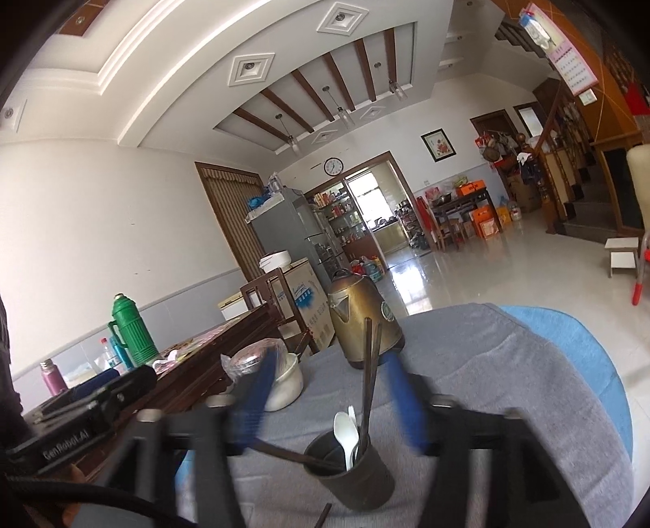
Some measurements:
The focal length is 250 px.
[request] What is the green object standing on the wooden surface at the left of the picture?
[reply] A thermos flask
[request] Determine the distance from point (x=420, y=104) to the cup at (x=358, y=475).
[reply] 5.16m
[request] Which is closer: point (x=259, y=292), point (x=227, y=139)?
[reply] Point (x=259, y=292)
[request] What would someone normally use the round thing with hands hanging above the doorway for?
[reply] Telling the time
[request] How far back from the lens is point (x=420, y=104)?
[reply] 3.51m
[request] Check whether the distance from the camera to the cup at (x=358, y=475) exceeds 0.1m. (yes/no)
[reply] Yes
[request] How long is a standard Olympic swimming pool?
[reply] A standard Olympic swimming pool is 50 metres long.
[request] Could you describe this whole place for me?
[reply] This is a bright, open room with white walls, a shiny tiled floor and a decorative ceiling with wooden beams. A table with a grey cloth stands in front, with a dark cup of utensils on it, and a fridge and a doorway are behind it. A staircase rises on the right, and black gripper parts show at the bottom of the view.
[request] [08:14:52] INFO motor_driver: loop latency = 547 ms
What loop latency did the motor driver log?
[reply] 547 ms
